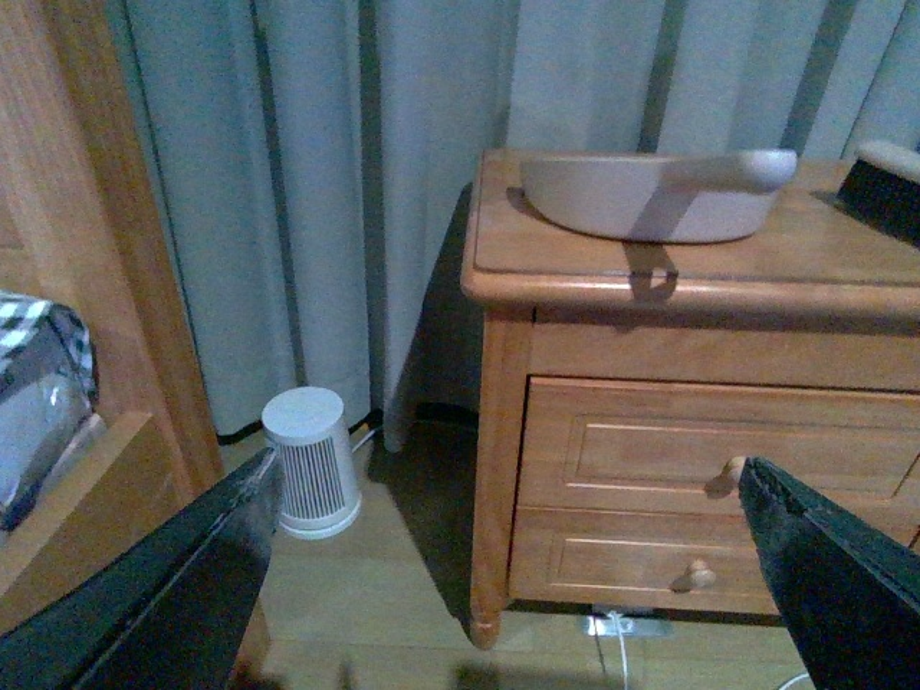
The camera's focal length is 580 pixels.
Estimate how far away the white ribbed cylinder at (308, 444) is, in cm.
85.1
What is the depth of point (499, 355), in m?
0.449
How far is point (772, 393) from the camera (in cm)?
45.4
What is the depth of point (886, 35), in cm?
62.9
